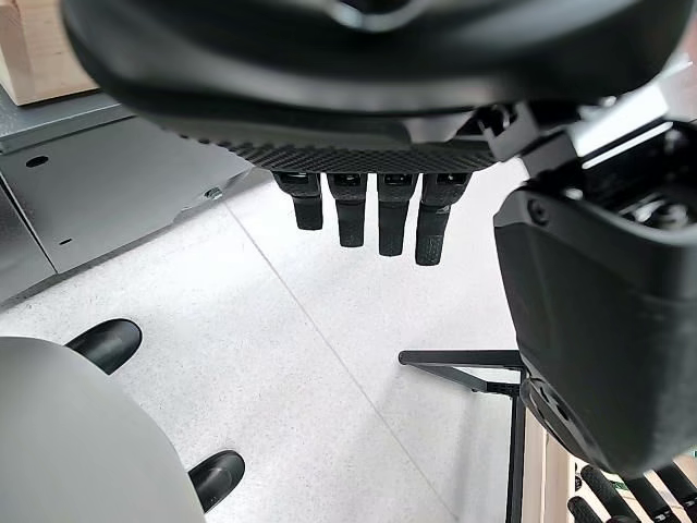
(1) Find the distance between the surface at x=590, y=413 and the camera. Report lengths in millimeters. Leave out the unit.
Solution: 73
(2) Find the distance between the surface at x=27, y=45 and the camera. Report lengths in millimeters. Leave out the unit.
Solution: 132
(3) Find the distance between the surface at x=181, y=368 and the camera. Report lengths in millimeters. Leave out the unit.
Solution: 520
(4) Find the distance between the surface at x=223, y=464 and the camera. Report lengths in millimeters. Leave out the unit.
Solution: 500
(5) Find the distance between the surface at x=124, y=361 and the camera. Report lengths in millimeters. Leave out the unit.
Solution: 476
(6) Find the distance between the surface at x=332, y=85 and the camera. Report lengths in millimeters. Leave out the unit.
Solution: 47
